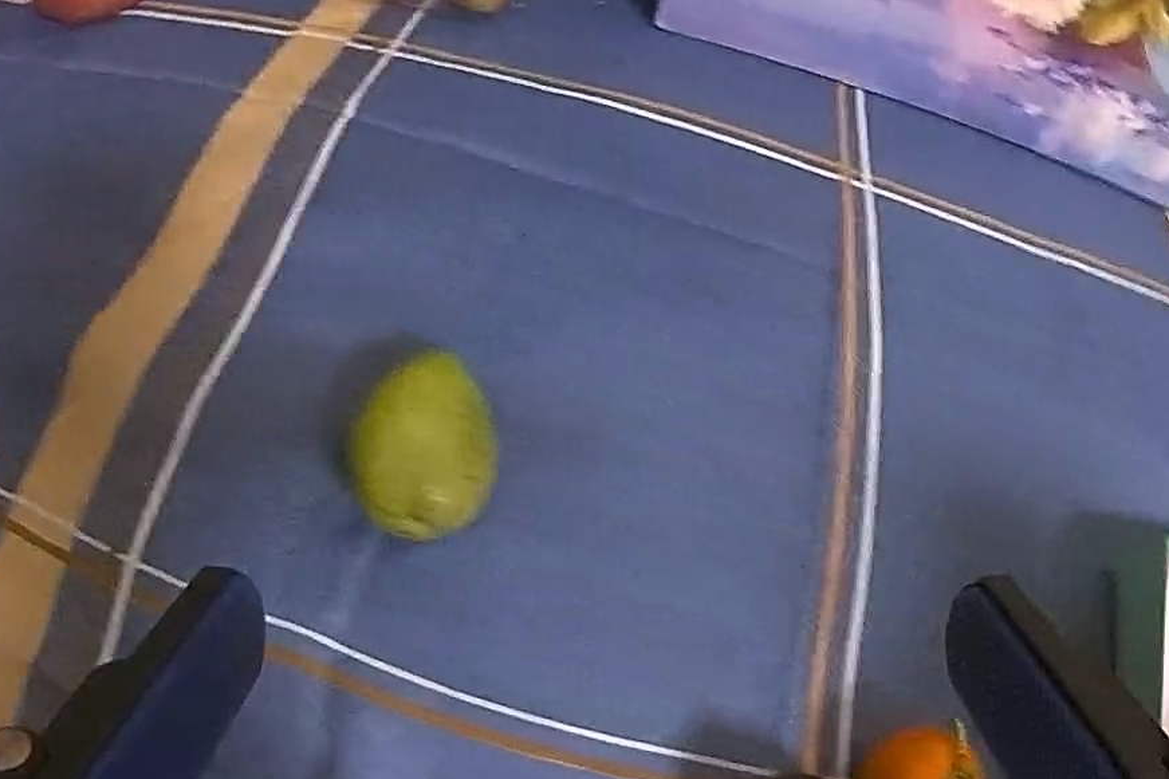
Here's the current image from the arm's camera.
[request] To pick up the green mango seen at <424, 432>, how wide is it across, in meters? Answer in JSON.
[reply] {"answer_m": 0.039}
